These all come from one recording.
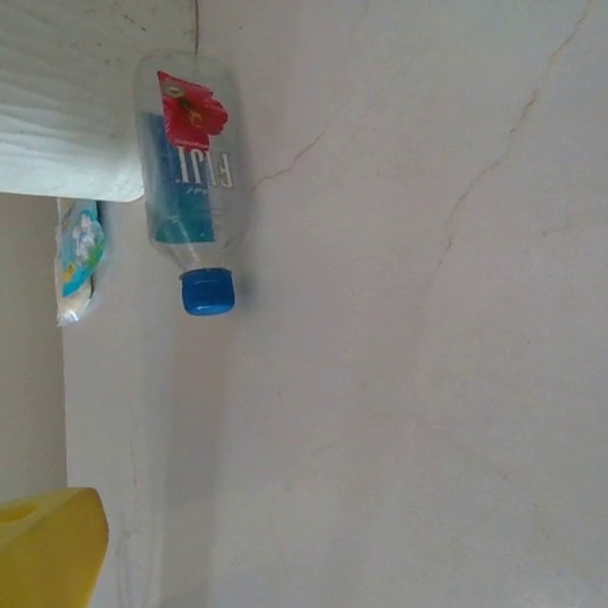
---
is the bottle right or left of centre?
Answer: left
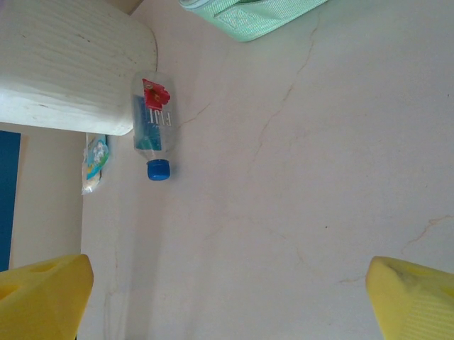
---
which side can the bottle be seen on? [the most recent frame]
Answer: left
